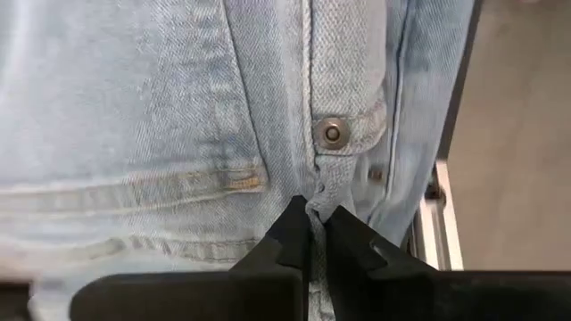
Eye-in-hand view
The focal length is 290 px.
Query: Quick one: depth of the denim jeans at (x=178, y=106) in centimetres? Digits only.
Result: 13.4
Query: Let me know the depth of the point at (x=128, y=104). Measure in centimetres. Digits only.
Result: 14.1
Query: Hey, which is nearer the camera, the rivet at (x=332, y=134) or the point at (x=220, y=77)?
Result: rivet at (x=332, y=134)
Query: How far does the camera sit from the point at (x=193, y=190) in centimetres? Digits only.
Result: 14.7
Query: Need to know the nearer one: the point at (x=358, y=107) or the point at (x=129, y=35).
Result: point at (x=358, y=107)
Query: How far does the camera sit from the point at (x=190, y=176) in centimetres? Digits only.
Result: 14.5
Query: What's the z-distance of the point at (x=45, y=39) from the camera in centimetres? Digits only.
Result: 13.4
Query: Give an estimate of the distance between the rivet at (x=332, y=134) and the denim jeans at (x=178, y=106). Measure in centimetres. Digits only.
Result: 7.6
